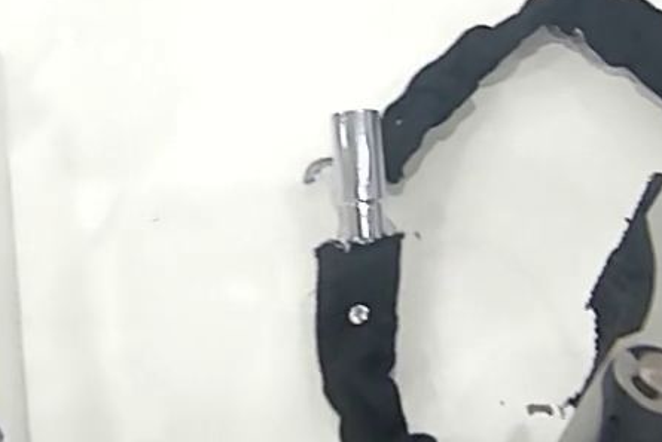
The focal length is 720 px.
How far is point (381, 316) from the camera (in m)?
0.25
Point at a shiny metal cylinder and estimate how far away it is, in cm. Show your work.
Pixel: (356, 131)
Edge pixels: (354, 111), (365, 241)
Size in the image = √((365 − 354)² + (241 − 111)²) = 130 px
Real size ≈ 4.7 cm
Distance = focal length × real size ÷ size in the image = 720 × 4.7 ÷ 130 = 26.0 cm
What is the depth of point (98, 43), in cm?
38.6
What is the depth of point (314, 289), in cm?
27.7
